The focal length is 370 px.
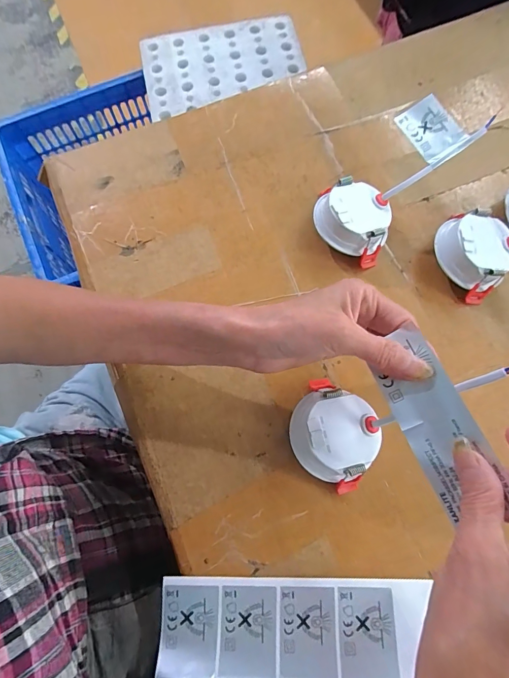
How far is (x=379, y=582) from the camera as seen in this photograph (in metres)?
0.27

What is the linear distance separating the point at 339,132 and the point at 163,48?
0.78 metres

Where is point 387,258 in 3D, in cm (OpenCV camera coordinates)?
(12.6, -7.6, 35.4)

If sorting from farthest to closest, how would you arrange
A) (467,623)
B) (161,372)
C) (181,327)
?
(161,372) > (181,327) > (467,623)

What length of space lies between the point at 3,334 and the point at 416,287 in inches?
13.61

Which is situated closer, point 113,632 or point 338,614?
point 338,614

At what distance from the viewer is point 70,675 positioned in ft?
0.67

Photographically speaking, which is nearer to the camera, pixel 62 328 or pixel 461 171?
pixel 62 328

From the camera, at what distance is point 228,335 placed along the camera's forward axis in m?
0.24

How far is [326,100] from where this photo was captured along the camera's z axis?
1.333ft

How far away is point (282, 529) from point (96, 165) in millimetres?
390

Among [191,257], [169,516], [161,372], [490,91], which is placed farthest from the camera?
[490,91]

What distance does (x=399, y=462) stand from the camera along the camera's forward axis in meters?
0.29

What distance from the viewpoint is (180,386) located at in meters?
0.32

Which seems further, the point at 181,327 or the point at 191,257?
the point at 191,257

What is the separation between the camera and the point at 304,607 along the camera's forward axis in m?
0.26

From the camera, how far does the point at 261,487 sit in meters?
0.29

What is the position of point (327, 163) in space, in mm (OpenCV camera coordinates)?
(75, -181, 389)

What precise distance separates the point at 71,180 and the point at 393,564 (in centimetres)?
45.2

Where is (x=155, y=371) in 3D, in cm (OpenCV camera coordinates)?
(-8.7, 2.9, 32.2)

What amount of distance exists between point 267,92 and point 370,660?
1.701 feet

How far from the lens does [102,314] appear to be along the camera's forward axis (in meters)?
0.27

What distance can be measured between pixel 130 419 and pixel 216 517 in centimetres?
10.7
